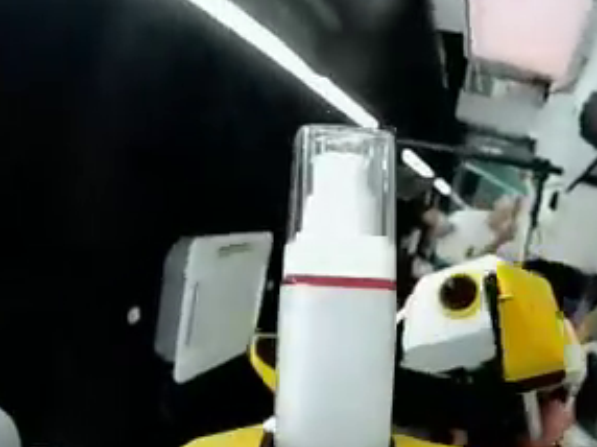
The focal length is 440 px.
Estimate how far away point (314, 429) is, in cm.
9.5
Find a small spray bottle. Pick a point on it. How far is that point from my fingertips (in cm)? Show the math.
Where the fingertips would meet: pixel (361, 415), depth ≈ 12.8 cm
Small spray bottle: pixel (335, 306), depth ≈ 10.2 cm
Ahead = object depth − fingertip depth = 10.2 − 12.8 = -2.6 cm
Right of the fingertips ≈ -0.9 cm
Down from the fingertips ≈ -3.9 cm
Total distance = √(ahead² + right² + down²) = √((-2.6)² + (-0.9)² + (-3.9)²) = 4.8 cm
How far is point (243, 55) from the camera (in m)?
2.759
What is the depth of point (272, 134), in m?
3.293
